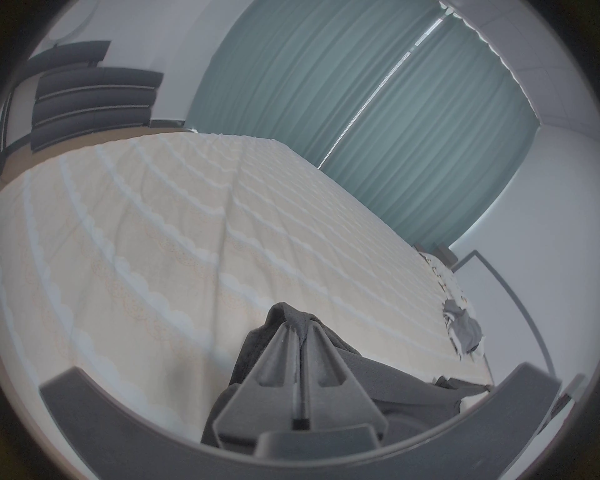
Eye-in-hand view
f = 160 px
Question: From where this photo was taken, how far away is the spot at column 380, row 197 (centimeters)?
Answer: It's about 142.7 cm away.

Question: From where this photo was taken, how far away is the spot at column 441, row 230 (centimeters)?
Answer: It's about 144.2 cm away.

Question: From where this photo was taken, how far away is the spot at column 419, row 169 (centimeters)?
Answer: It's about 120.0 cm away.

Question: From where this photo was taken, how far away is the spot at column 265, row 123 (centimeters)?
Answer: It's about 132.8 cm away.

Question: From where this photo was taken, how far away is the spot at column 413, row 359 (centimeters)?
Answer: It's about 25.3 cm away.

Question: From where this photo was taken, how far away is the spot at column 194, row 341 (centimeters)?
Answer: It's about 11.4 cm away.

